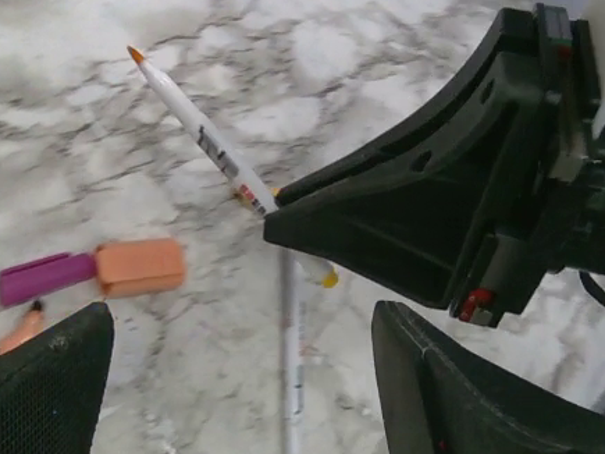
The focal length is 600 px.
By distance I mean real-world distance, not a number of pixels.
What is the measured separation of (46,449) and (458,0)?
0.555m

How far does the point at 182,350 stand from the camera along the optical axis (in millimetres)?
280

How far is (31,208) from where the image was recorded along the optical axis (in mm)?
252

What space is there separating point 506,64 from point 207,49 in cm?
20.6

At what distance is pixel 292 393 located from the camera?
309mm

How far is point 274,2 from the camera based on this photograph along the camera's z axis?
0.393 metres

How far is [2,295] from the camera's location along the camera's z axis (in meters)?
0.225

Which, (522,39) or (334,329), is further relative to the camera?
(334,329)

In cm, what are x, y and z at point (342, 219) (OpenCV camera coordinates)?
(1.5, -0.3, 23.8)

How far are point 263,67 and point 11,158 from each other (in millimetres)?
169

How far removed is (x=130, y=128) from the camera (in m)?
0.295

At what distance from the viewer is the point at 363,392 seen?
0.349m

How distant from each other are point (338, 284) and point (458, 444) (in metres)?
0.275

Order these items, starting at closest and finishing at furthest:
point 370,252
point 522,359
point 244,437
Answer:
point 370,252, point 244,437, point 522,359

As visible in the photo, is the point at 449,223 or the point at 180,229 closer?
the point at 449,223

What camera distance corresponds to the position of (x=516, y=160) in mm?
186

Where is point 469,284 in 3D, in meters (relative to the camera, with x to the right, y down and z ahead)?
(0.059, 0.021, 0.219)

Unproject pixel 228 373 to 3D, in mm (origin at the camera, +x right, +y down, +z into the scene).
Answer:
(-36, 72, 294)

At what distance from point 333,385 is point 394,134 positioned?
161 millimetres

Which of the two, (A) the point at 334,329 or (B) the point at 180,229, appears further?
(A) the point at 334,329

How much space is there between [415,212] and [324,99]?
0.646 feet

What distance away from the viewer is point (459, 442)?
8.5 centimetres

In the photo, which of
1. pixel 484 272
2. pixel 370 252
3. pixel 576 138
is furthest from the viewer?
pixel 370 252
